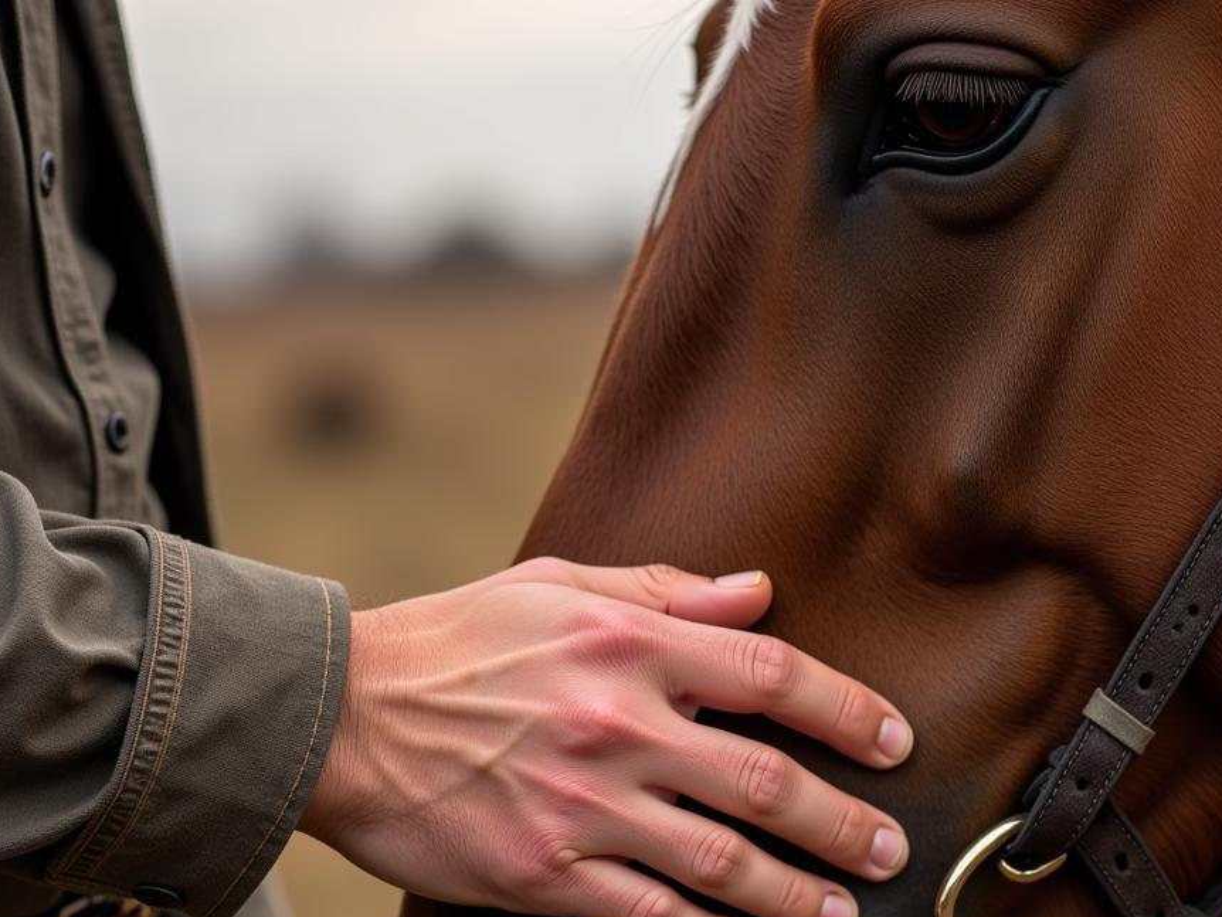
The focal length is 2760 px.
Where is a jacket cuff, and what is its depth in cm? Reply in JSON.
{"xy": [216, 732], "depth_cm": 86.6}
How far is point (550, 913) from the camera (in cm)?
89.7
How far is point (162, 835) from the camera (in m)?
0.87
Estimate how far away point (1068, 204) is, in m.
0.92
